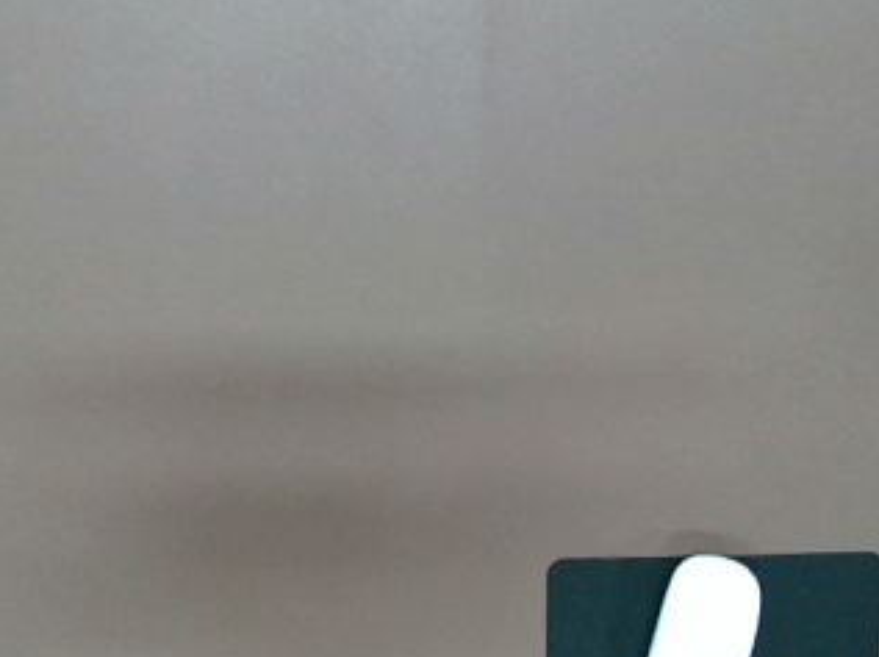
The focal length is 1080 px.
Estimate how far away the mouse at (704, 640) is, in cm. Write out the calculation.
Physical size: about 6.1 cm
Edge pixels: (655, 627), (751, 654)
Size in the image = sqrt((751 - 655)^2 + (654 - 627)^2) = 100 px
Depth = focal length * physical size / size in the image = 1080 * 6.1 / 100 = 65.9 cm
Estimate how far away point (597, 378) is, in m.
0.639
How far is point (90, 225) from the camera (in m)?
0.625
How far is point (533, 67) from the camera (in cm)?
60.6
